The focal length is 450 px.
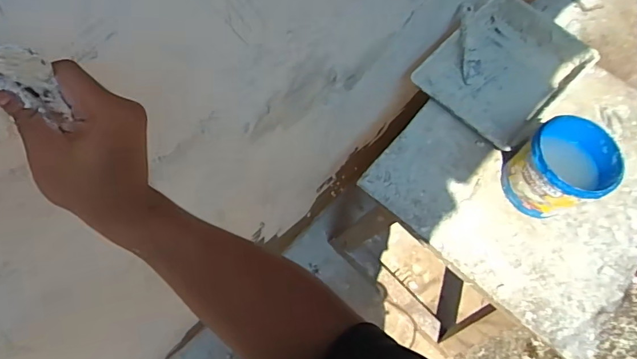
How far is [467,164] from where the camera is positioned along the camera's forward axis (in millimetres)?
995

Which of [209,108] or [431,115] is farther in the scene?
[431,115]

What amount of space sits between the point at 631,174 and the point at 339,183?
0.728 meters

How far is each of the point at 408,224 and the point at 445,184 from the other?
0.128 m

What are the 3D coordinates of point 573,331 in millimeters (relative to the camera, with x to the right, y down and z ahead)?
(490, 291, 879)

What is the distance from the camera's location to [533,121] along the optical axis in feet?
3.400

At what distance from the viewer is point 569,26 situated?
2053 mm

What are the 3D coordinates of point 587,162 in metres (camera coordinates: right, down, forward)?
(0.557, -0.036, 0.940)

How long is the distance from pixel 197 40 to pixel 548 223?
84.9cm

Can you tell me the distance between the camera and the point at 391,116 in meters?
1.248

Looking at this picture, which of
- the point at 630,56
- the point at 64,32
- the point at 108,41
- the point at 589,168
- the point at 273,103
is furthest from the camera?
the point at 630,56

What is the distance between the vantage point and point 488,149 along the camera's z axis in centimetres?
102.1

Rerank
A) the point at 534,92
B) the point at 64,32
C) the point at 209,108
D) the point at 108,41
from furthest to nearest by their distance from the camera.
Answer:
the point at 534,92
the point at 209,108
the point at 108,41
the point at 64,32

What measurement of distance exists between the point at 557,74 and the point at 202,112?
0.956m

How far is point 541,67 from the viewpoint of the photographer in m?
1.125

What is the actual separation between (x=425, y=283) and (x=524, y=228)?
52.7 cm

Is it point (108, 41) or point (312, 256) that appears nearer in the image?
point (108, 41)

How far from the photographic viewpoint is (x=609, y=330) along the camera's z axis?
157.3 centimetres

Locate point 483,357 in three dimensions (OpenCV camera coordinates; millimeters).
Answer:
(498, 539, 1383)

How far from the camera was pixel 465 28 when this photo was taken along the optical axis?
42.23 inches

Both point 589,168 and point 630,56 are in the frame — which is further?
point 630,56

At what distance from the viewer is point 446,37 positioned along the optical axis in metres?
1.070

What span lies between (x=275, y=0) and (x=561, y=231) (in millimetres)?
785
